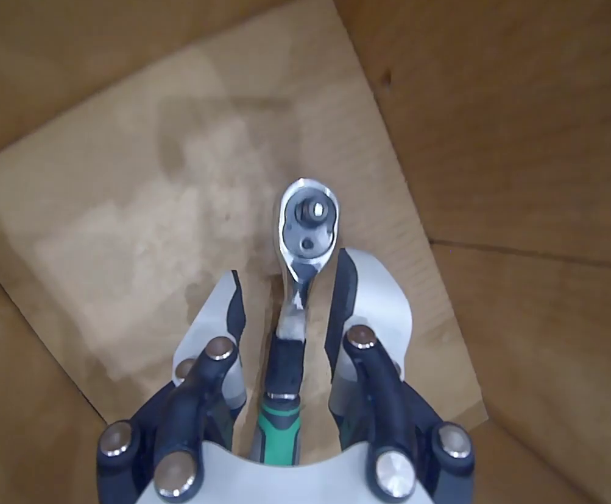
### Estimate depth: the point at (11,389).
The camera is 11.8 centimeters from the point at (11,389).

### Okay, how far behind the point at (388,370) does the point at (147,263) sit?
It's 7.9 centimeters farther away.

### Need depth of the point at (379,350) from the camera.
It's roughly 8.1 centimeters from the lens.

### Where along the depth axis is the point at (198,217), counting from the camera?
Around 15.8 centimeters.

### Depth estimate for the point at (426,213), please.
It's roughly 17.0 centimeters from the lens.

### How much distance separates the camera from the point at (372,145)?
Its depth is about 16.8 centimeters.

